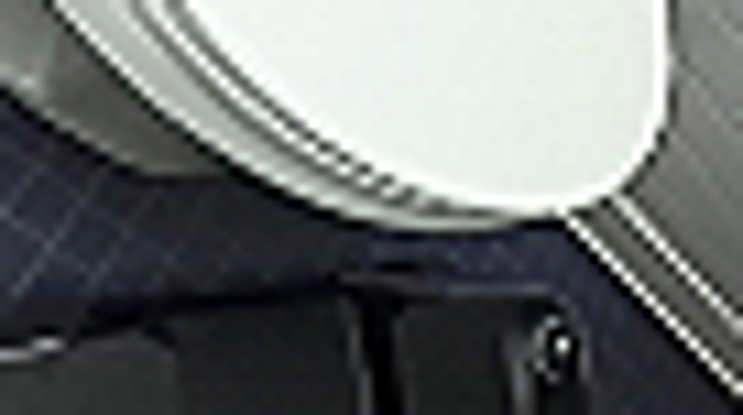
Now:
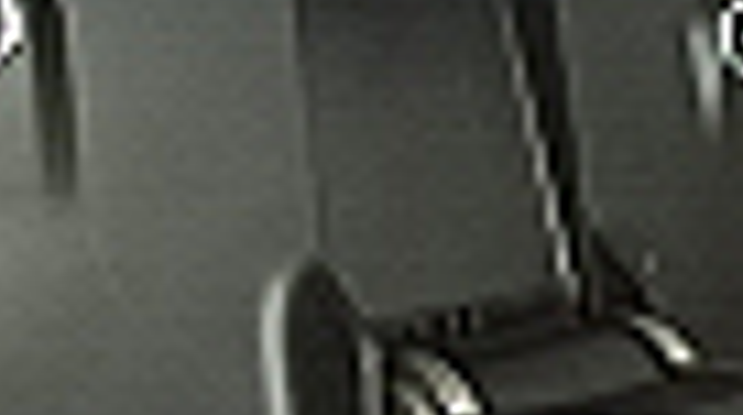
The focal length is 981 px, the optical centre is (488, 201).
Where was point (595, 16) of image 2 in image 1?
[428, 355]
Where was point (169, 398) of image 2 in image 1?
out of view
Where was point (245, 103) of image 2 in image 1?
out of view
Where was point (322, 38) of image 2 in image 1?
[203, 398]
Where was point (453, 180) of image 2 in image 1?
out of view
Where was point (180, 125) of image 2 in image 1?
out of view
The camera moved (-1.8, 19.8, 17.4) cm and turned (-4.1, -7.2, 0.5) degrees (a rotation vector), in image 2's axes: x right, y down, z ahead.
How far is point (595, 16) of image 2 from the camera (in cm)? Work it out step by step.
Same point in image 1: (428, 355)
Lens distortion: small
Without the rotation = (428, 355) rotated by (4.1, 7.2, -0.5) degrees = (553, 284)
Disparity in y = 284 - 16 = 268 px
Pixels from centre = 284 - 201 = 83 px
Depth = (focal length * move down - pixels from centre * move ahead) / disparity = (981 * 19.8 - 83 * 17.4) / 268 = (19423.8 - 1444.2) / 268 = 17979.6 / 268 = 67.1 cm
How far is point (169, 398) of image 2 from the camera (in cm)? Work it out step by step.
Same point in image 1: out of view, so can't triangulate
Depth ≈ 47.6 cm
